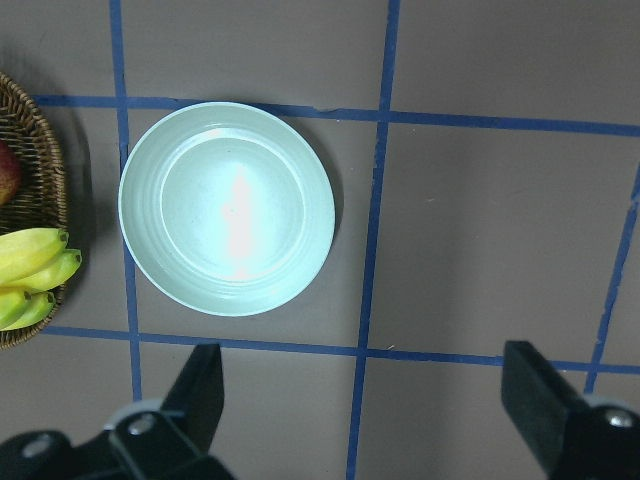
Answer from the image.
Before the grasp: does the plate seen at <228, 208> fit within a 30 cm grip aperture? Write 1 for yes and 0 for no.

1

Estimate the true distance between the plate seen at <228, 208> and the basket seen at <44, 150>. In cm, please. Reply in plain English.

About 17.2 cm apart.

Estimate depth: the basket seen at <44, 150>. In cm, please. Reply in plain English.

Somewhere near 42.2 cm.

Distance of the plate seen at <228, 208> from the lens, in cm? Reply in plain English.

Roughly 44.0 cm.

